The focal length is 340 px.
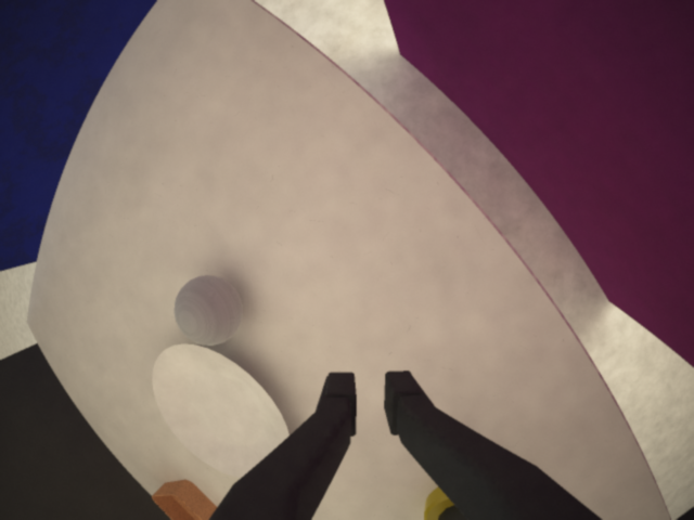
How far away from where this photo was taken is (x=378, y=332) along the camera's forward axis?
0.818 feet

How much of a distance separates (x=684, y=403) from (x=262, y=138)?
5.463 feet

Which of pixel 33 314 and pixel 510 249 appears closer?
pixel 510 249

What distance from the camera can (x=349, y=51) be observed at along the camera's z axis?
2.862ft

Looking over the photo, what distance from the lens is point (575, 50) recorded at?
237 mm

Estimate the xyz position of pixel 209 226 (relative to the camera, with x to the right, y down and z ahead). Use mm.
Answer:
(-117, -28, 269)

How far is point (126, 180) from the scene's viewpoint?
0.943 ft

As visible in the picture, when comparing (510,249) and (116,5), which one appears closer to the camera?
(510,249)

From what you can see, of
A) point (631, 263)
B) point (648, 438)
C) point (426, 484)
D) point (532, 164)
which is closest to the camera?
point (426, 484)

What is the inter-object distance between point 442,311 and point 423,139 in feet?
2.49

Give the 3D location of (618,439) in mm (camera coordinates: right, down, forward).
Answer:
(258, 170, 212)

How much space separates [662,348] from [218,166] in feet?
4.51

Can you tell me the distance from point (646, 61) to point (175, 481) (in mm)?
740

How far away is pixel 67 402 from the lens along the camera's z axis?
51.3 cm

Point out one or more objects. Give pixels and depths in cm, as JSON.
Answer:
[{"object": "tray", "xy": [189, 496], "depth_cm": 34.8}, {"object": "plate", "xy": [216, 408], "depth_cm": 30.9}, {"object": "ball", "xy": [208, 310], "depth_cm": 22.7}]

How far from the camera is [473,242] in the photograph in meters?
0.22

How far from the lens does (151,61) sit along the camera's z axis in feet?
0.83

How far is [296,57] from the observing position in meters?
0.22
